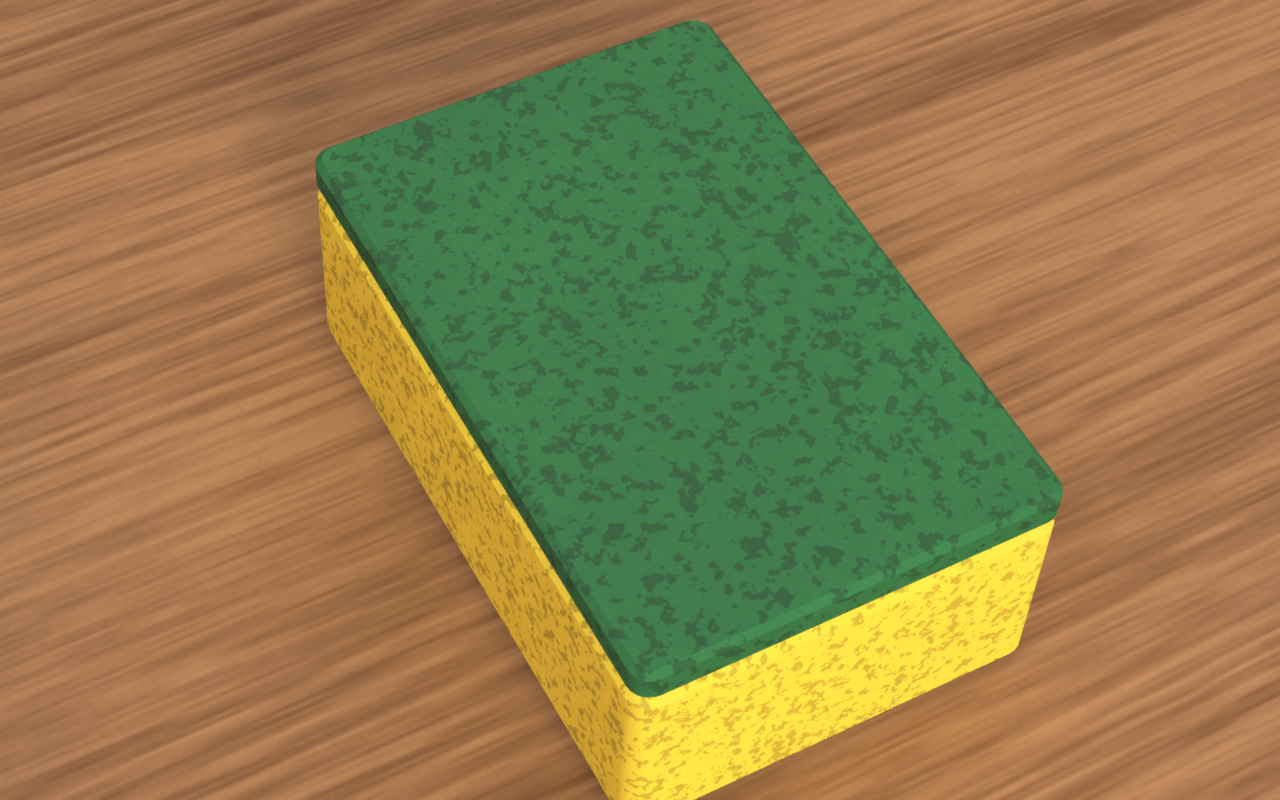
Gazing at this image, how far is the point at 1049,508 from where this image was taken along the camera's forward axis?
35.4 cm

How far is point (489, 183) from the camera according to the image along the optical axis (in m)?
0.383

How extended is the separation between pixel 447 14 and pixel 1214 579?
6.53 inches

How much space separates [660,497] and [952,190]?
11.4 cm

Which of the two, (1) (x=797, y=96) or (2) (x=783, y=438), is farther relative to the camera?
(1) (x=797, y=96)

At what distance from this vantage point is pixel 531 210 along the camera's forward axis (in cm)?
38.0

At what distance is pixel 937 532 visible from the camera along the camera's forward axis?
13.74 inches

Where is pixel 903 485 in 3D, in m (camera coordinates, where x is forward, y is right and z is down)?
(0.353, 0.035, 0.011)

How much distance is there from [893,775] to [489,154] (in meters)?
0.107

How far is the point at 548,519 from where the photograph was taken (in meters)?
0.347

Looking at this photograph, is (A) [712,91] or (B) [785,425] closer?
(B) [785,425]

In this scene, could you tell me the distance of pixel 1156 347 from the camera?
1.384 feet

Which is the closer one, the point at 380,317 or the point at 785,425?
the point at 785,425

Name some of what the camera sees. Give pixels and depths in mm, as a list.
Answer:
- sponge [679,411]: 359 mm

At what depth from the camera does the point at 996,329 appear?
0.423m

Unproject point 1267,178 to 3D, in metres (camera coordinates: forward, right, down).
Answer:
(0.445, 0.106, -0.037)

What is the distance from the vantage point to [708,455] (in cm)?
35.5
